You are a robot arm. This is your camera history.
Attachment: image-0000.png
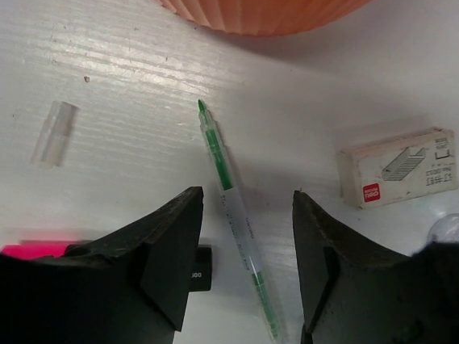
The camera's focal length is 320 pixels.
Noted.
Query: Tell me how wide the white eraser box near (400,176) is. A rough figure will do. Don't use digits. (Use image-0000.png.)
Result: Thirty-one millimetres.
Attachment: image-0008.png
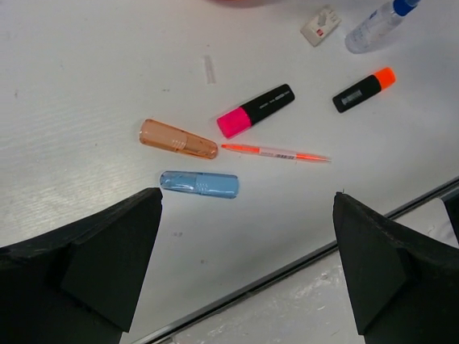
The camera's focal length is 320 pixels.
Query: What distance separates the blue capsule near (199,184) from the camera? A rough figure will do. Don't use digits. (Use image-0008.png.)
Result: Three hundred forty-three millimetres.
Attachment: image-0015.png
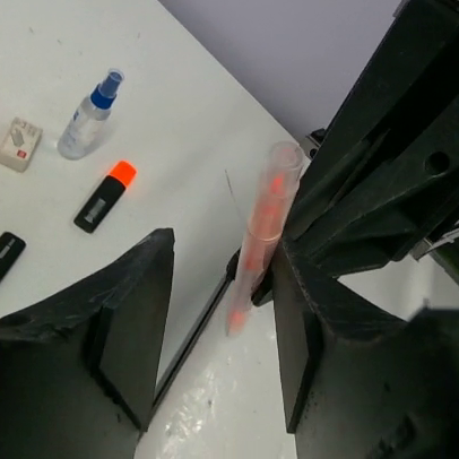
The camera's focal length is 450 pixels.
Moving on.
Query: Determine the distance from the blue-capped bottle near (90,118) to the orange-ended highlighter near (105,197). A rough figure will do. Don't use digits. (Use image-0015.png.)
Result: Ninety millimetres.
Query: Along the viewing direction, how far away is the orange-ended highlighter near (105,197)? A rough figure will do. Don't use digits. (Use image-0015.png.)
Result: Four hundred ninety-six millimetres.
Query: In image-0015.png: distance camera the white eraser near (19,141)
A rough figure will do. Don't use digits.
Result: Four hundred sixty-one millimetres.
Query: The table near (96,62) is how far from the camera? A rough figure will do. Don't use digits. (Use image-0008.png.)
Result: Three hundred thirty-six millimetres.
